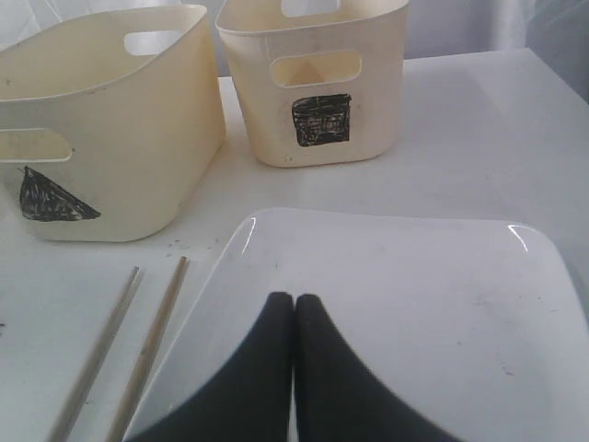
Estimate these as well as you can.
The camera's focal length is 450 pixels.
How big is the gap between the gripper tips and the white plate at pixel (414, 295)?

8.5 in

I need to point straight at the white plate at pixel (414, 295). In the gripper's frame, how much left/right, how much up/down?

right 3.4 in / down 3.9 in

